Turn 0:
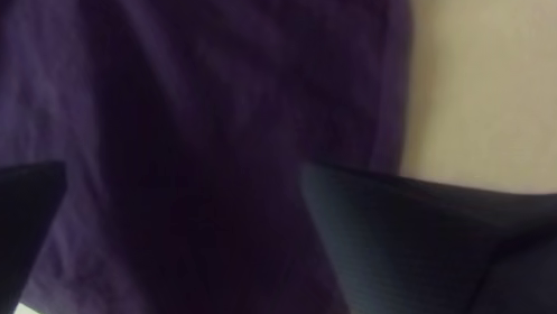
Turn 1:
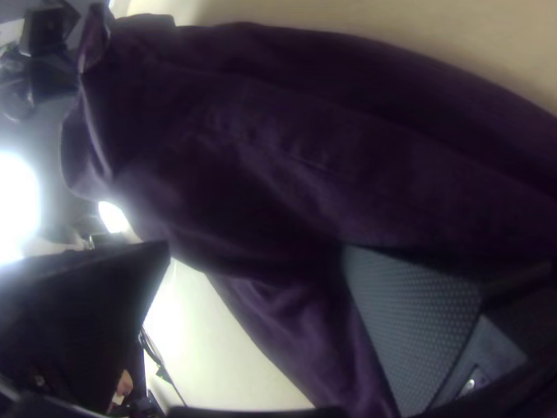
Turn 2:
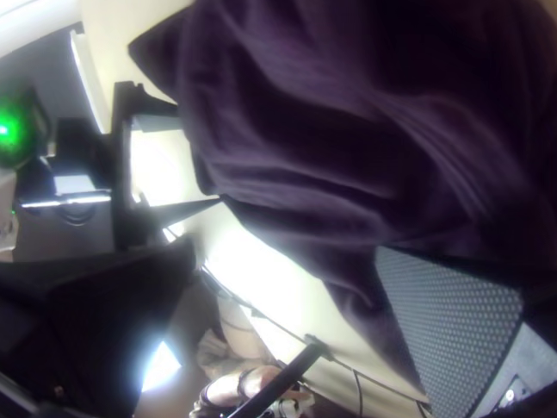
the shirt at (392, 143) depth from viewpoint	12.0 centimetres.
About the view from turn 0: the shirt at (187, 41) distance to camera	20.9 centimetres.
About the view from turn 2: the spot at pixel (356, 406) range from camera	52.6 centimetres.
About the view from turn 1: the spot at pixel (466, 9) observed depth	5.0 centimetres.
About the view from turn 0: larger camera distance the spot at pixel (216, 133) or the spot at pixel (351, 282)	The spot at pixel (216, 133).
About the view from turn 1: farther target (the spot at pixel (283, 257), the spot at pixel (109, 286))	The spot at pixel (283, 257).
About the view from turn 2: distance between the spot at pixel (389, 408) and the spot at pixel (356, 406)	16.0 centimetres.
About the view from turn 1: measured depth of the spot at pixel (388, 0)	6.5 centimetres.
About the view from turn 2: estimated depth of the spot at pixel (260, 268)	40.8 centimetres.
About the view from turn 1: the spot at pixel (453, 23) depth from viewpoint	5.4 centimetres.
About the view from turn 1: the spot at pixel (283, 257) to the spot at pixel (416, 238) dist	5.2 centimetres.
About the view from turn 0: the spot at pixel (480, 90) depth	19.6 centimetres.
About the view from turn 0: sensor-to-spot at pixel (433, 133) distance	19.9 centimetres.
